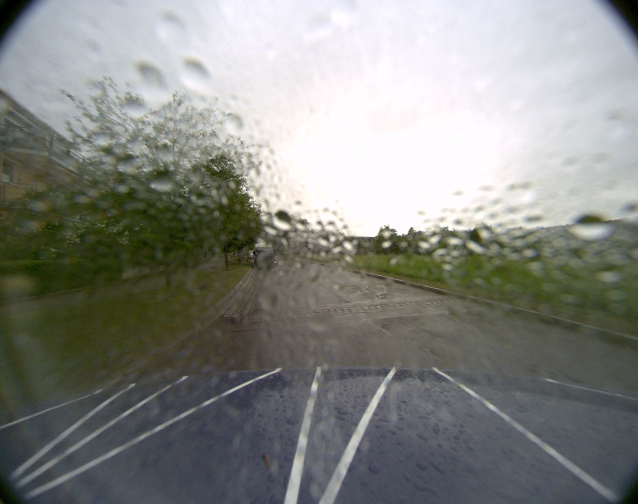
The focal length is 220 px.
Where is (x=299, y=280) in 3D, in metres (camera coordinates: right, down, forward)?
(-1.14, 1.41, 12.36)

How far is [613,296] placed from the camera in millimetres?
5545

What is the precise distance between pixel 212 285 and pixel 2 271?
5.42 m

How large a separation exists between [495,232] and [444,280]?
166 feet

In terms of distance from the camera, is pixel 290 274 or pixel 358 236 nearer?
pixel 290 274

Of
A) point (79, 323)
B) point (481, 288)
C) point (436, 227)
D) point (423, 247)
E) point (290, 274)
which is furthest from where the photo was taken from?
point (436, 227)

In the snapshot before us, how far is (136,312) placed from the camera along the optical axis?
520 centimetres

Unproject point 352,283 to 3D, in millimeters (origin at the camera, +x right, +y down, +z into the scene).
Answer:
(1481, 1333, 10231)

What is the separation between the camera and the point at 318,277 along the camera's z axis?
1246 centimetres

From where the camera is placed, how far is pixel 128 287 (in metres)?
9.68

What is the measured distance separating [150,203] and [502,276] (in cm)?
1217

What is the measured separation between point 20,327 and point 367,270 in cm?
1354

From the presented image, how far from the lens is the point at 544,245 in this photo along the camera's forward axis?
149 ft

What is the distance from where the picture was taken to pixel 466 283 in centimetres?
794

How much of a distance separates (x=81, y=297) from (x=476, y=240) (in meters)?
53.2

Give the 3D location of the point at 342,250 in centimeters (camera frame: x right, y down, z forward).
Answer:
(471, -85, 4655)

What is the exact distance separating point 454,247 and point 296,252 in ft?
105

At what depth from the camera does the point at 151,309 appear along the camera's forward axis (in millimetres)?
5541

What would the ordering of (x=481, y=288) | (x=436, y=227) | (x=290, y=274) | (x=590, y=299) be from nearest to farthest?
(x=590, y=299), (x=481, y=288), (x=290, y=274), (x=436, y=227)

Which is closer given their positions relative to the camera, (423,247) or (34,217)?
(34,217)

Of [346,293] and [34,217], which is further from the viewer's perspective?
[34,217]

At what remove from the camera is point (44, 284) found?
7313 mm

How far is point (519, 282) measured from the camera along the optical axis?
25.1 feet
